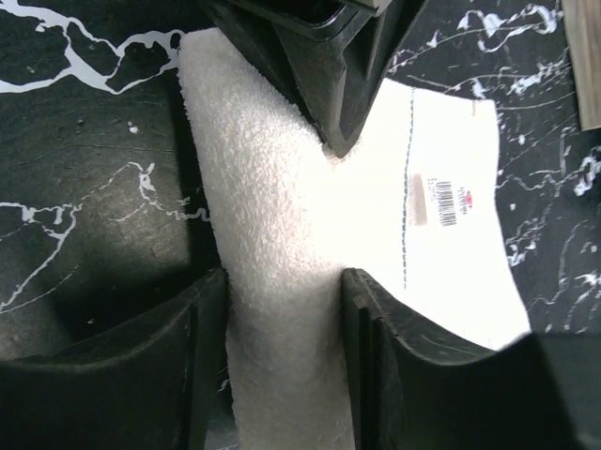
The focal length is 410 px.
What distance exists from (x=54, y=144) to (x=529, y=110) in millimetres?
293

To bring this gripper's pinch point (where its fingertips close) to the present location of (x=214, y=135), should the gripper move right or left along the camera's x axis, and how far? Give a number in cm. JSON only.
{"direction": "left", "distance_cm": 2.6}

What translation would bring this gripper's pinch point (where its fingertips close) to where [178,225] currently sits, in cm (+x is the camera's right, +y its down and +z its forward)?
(-4.1, -1.9, 0.9)

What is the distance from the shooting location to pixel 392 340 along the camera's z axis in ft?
0.255

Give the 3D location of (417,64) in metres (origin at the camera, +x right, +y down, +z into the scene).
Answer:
(0.066, -0.090, 0.227)

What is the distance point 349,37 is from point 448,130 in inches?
5.04

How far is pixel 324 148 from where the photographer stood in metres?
0.176

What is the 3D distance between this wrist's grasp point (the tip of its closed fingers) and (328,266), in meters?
0.016

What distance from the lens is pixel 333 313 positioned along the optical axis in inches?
6.02

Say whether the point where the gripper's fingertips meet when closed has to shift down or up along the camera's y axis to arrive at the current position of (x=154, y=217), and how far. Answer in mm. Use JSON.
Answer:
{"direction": "up", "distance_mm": 22}

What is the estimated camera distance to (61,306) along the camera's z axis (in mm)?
137

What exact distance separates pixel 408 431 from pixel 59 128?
13.9 centimetres

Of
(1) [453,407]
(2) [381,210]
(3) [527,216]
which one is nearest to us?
(1) [453,407]

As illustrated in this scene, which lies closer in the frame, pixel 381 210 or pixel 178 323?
pixel 178 323

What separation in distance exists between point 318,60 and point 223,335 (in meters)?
0.092

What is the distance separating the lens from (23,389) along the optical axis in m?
0.043

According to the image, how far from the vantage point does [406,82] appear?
0.728 feet

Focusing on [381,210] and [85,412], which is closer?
[85,412]

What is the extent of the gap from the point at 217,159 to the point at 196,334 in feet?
0.234

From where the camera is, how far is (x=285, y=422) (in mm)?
150

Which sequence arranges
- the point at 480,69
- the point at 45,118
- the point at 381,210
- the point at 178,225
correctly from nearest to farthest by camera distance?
the point at 45,118
the point at 178,225
the point at 381,210
the point at 480,69

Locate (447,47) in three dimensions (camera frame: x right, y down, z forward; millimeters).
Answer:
(88, -106, 241)

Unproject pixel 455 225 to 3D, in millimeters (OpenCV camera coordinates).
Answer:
(84, 0, 217)

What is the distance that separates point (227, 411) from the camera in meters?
0.169

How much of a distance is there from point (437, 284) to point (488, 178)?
0.071 m

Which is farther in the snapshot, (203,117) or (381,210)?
(381,210)

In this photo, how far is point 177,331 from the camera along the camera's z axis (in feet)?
0.286
